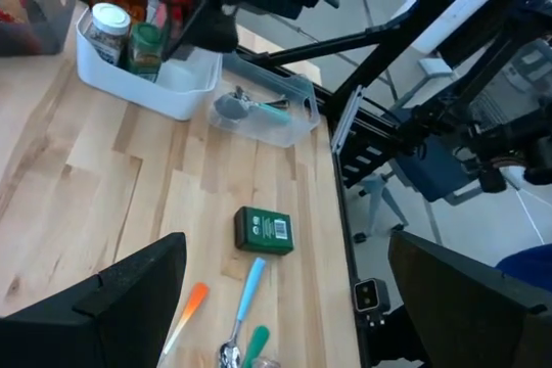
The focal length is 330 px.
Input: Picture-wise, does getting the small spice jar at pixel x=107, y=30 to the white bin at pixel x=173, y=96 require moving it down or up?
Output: Down.
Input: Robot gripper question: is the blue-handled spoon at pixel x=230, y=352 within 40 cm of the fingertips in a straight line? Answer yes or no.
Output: Yes.
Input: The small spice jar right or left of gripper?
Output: Left.
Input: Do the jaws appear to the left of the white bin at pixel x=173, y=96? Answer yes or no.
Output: No.
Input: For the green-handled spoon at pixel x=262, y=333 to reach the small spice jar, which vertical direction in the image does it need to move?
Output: Up.
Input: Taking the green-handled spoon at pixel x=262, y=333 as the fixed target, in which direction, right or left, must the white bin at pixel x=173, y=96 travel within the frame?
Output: Right.
